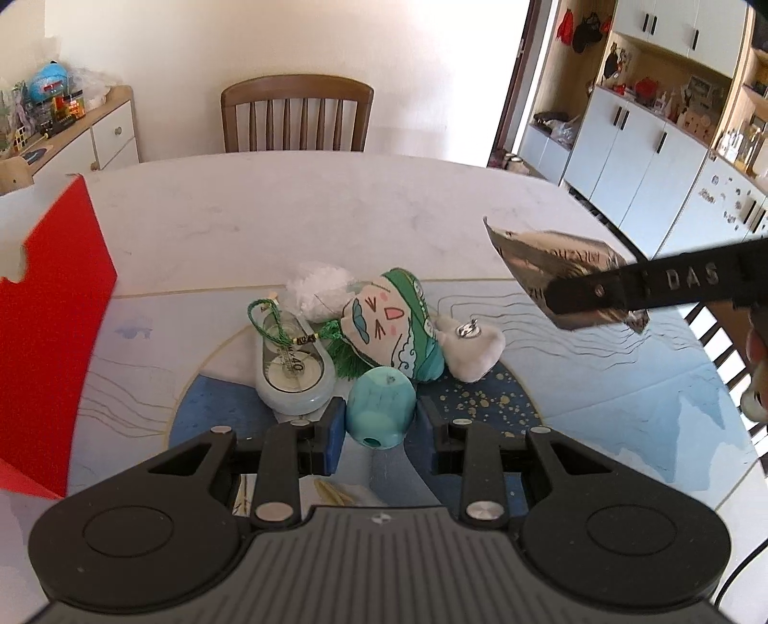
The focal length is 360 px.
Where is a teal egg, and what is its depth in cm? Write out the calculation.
Location: (382, 399)
Opposite edges: (372, 448), (388, 367)
Span in pixels = √((388 - 372)² + (448 - 367)²) = 83 px
Real span ≈ 3.4 cm
Distance = focal length × real span / span in pixels = 360 × 3.4 / 83 = 14.7 cm
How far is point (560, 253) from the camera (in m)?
0.17
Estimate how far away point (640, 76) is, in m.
1.56
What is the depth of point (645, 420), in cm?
23.4
